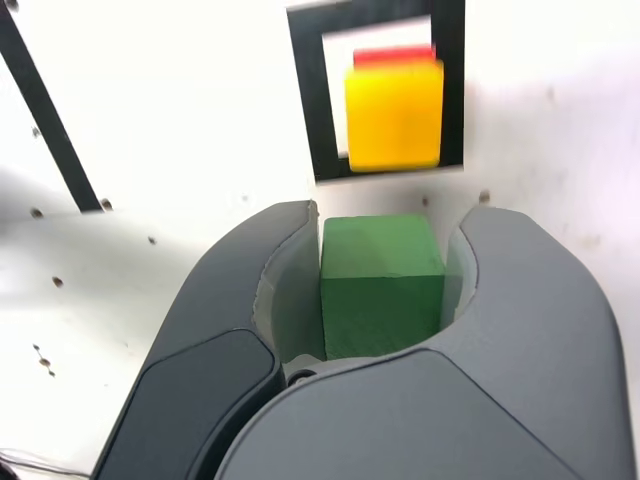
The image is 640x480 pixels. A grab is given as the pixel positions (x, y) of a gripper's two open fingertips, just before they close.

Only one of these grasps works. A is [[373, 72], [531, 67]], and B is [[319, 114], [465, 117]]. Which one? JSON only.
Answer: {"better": "B", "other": "finger_hits_object"}

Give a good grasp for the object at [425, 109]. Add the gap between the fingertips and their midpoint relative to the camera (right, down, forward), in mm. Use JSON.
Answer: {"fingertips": [[327, 112], [456, 106]], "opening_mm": 64, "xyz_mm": [37, -66, 197]}

